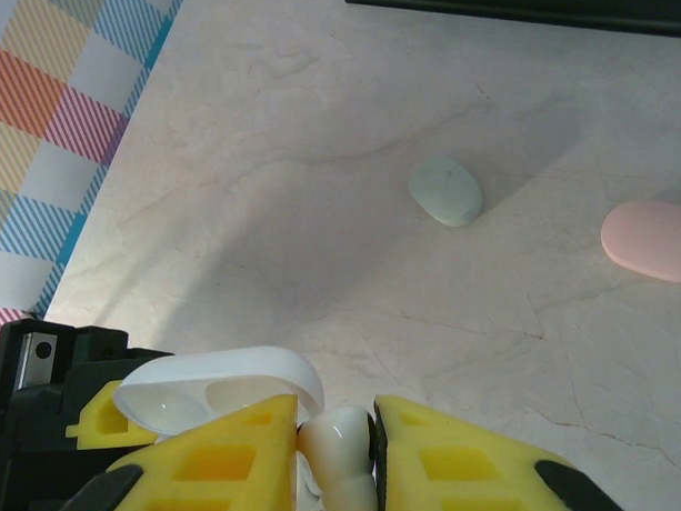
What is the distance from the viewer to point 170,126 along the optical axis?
0.582 metres

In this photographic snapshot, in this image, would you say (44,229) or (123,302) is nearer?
(123,302)

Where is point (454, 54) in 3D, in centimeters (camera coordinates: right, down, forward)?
(9.9, -17.3, 37.6)

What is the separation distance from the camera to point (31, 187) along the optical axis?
24.65 inches

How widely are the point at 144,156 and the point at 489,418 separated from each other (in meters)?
0.540

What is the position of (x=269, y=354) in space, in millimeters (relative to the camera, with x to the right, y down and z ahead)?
(-16, 23, 99)

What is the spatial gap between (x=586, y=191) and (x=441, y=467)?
28.2 centimetres

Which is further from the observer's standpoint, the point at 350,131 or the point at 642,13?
the point at 350,131

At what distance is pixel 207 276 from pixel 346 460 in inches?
16.06

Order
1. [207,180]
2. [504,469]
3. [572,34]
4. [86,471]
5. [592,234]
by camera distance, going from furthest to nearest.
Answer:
[207,180] → [572,34] → [592,234] → [86,471] → [504,469]

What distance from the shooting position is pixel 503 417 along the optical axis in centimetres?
29.0

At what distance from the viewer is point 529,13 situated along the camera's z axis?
340mm

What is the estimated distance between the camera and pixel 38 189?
25.00 inches

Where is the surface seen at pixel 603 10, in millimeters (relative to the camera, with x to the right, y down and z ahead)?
(183, -170, 304)

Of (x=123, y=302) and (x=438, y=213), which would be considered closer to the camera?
(x=438, y=213)

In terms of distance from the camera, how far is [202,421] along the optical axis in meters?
0.111

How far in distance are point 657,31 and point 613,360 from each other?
8.67 inches

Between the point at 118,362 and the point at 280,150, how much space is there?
0.356 metres

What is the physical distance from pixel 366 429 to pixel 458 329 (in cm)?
23.7

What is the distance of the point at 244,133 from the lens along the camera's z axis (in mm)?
497

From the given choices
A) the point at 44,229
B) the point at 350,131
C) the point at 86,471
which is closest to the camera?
the point at 86,471

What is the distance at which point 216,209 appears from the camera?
1.611 feet

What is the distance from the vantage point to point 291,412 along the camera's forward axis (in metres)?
0.081
